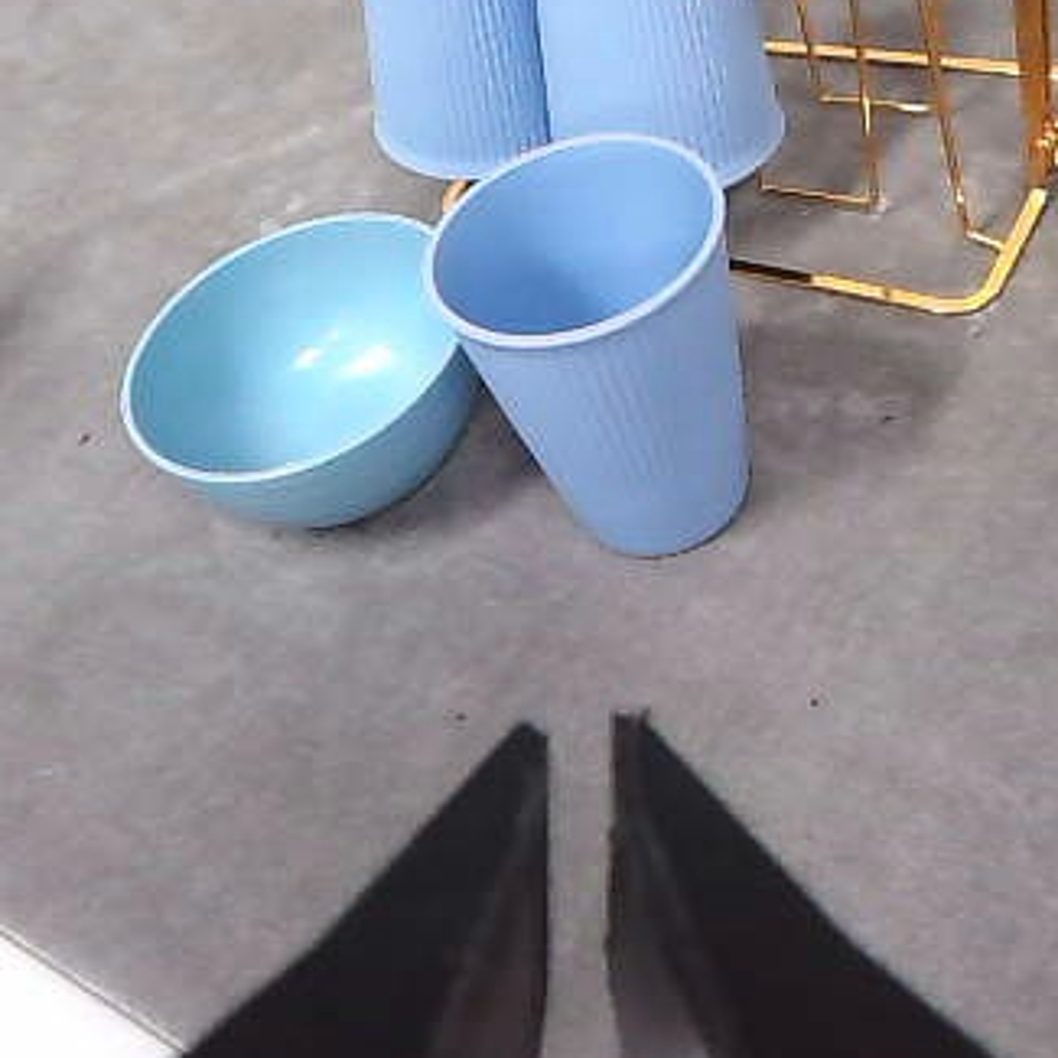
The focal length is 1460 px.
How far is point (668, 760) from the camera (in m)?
0.111
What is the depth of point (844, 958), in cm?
8.5
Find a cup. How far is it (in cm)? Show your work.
Location: (581, 262)
Edge pixels: (565, 142), (608, 546)
Span in the image = sqrt((608 - 565)**2 + (546 - 142)**2) = 406 px
Real span ~ 12.1 cm
Distance from the camera = focal length * real span / span in the image = 1460 * 12.1 / 406 = 43.5 cm
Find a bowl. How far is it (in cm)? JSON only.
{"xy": [297, 382], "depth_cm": 52.0}
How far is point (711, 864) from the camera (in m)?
0.095
